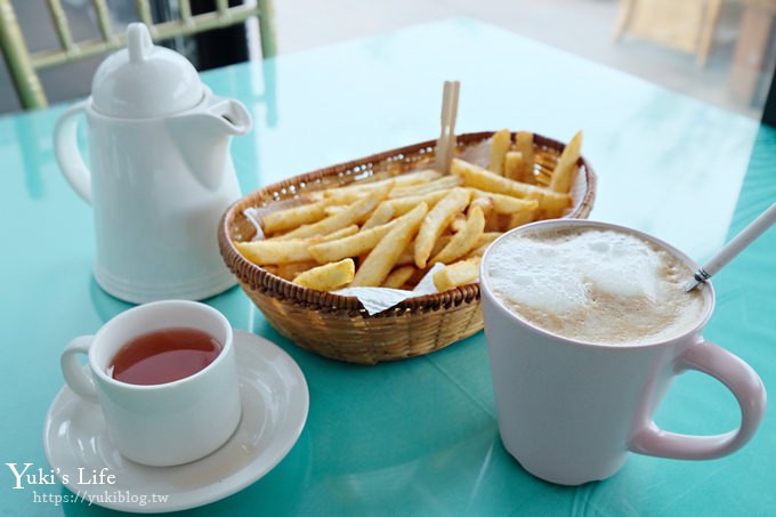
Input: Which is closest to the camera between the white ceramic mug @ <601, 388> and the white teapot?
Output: The white ceramic mug.
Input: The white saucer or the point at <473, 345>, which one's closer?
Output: The white saucer.
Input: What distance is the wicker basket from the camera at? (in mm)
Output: About 579mm.
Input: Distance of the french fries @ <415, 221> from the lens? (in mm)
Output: About 632mm.
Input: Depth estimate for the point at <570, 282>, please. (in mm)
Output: About 530mm.
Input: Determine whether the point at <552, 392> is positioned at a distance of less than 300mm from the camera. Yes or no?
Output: No.
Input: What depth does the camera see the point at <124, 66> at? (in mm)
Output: About 638mm.
